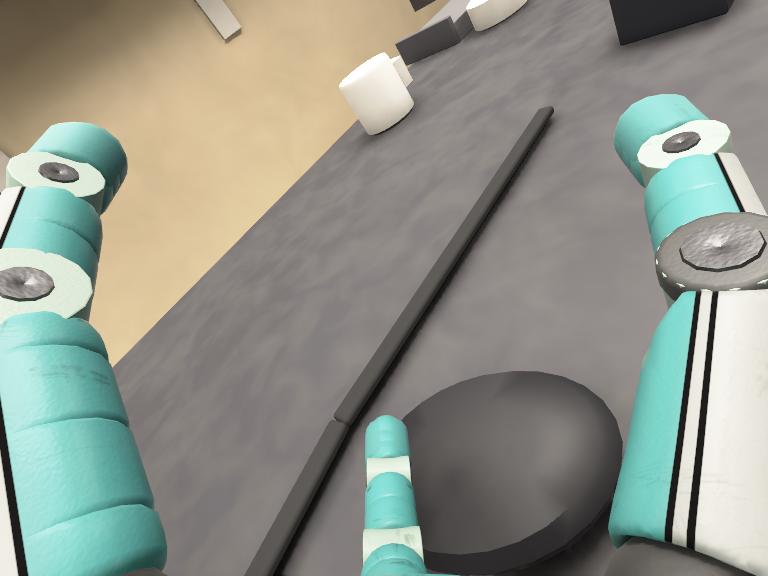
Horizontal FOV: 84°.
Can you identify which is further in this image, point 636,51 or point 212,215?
point 212,215

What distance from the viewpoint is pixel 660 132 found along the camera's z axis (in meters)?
0.094

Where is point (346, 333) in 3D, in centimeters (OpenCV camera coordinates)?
(-3.1, 3.8, 35.9)

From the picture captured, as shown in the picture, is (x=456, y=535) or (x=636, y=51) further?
(x=636, y=51)

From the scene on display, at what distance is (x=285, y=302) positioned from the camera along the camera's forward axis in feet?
1.517

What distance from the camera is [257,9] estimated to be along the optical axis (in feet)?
6.072

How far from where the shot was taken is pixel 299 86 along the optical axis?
201.1 centimetres

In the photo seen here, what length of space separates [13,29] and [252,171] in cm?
86.6

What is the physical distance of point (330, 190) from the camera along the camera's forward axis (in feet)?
2.091

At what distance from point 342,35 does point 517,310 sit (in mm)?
2259

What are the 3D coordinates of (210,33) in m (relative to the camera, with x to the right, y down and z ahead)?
(-0.706, -1.035, 1.744)

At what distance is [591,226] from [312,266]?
0.298 m

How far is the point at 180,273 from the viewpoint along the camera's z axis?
177.4 centimetres

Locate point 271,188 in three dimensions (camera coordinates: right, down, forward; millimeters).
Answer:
(-520, -460, 1980)

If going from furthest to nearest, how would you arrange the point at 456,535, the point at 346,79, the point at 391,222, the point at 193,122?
the point at 193,122, the point at 346,79, the point at 391,222, the point at 456,535

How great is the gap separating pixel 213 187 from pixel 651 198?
1.941m

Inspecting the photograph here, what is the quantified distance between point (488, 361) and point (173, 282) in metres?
1.768

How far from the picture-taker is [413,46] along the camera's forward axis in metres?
0.883

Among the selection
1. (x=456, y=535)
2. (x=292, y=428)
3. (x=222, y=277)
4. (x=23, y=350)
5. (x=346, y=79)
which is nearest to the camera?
(x=23, y=350)

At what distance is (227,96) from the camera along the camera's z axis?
5.948 feet

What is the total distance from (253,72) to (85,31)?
60.5cm

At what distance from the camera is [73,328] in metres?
0.064

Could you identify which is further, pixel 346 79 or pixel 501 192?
pixel 346 79
